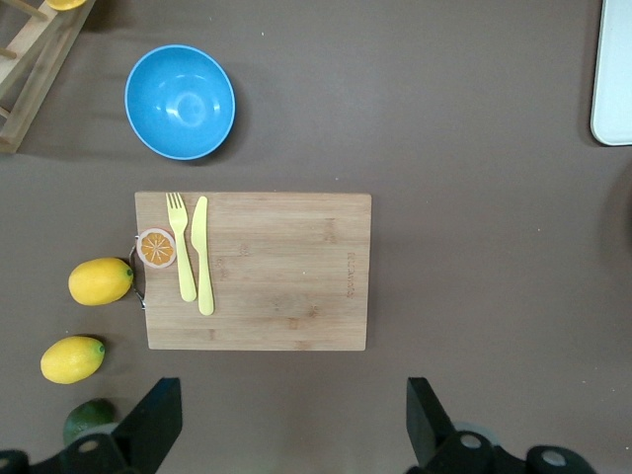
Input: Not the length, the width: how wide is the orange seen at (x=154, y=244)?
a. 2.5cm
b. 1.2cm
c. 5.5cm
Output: c
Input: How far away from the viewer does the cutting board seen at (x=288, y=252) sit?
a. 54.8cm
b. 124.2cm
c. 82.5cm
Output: a
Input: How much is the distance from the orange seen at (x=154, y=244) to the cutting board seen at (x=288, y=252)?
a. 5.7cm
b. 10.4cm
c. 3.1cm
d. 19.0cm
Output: d
